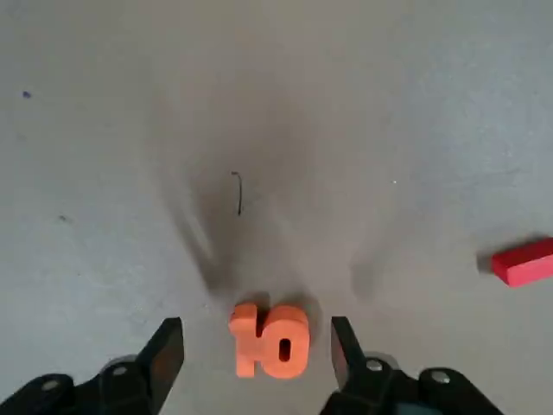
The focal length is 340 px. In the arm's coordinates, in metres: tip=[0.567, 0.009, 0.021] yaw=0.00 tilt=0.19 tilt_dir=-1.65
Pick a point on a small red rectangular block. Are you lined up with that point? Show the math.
Small red rectangular block: at (521, 265)
Going straight down, the gripper lands at: (260, 314)
Offset right in the picture ≈ 0.121 m
Offset up in the picture ≈ 0.027 m
Picture right, in the arm's axes = (cos(yaw), sin(yaw)) = (cos(0.00), sin(0.00)) = (1.000, 0.000)
Picture up, in the arm's axes = (-sin(yaw), cos(yaw)) = (0.000, 1.000)
Move = offset right * picture right + offset up * picture up = 0.121 * (1.000, 0.000) + 0.027 * (0.000, 1.000) = (0.121, 0.027) m
Target = tip + move = (0.567, 0.009) + (0.121, 0.027) = (0.688, 0.036) m
Distance to move = sqrt(0.121^2 + 0.027^2) = 0.124 m
Lined up (within 0.02 m)? 0.124 >= 0.02, so no
